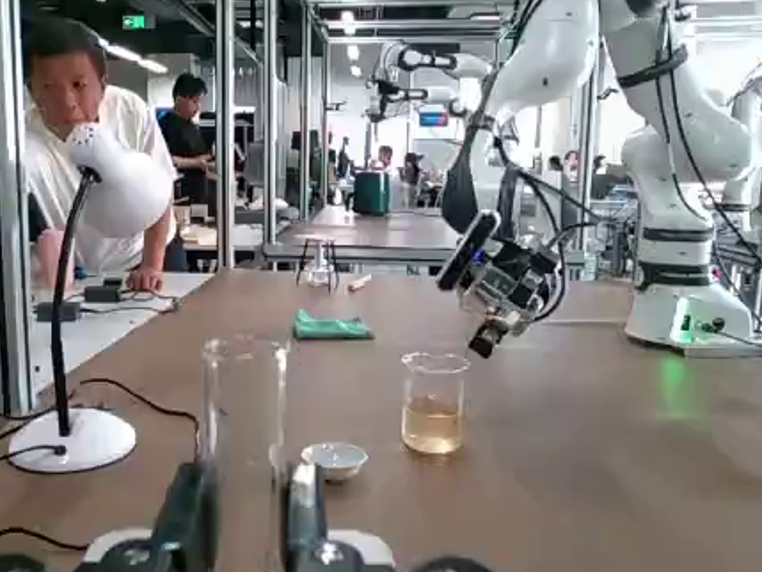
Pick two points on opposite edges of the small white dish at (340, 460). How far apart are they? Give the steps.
Physical size ≈ 5.9 cm
Opposite edges: (306, 462), (365, 462)
Size in pixels = 365 - 306 = 59 px
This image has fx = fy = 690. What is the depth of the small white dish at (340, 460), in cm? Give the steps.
Depth = focal length * physical size / size in pixels = 690 * 5.9 / 59 = 69.0 cm
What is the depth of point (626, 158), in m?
1.24
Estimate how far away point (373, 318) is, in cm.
143.0
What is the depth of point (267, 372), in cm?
13.3
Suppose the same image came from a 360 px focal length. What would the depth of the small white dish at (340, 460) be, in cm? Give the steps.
Depth = focal length * physical size / size in pixels = 360 * 5.9 / 59 = 36.0 cm
